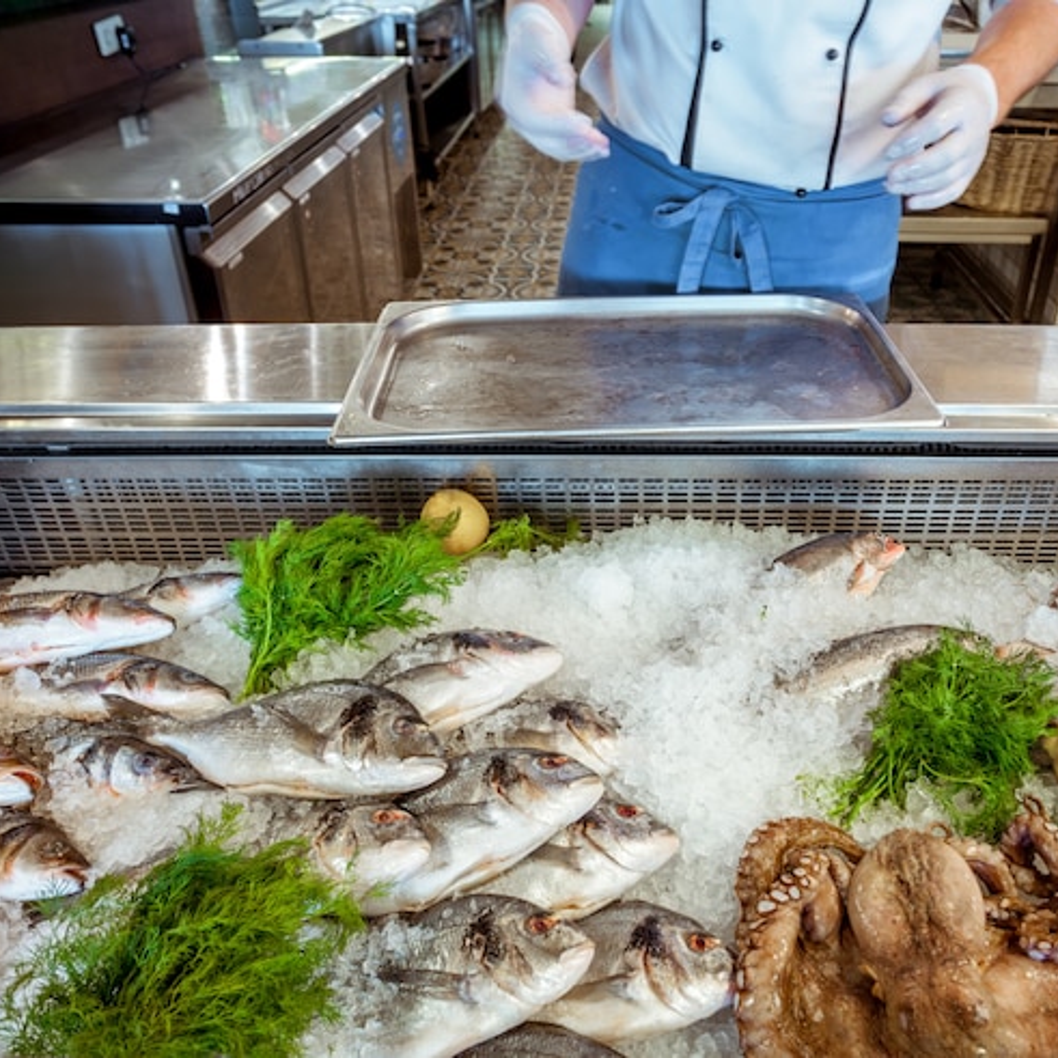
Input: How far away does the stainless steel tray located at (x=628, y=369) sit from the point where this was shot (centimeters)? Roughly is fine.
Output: 113 cm
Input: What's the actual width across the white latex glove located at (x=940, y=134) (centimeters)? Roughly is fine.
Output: 9 cm
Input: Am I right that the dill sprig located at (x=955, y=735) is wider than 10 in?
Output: No
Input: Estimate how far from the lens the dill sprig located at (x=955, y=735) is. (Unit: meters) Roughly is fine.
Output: 0.99 m
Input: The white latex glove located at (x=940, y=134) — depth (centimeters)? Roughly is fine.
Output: 114 cm
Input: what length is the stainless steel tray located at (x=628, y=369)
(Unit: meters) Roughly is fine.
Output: 0.47 m
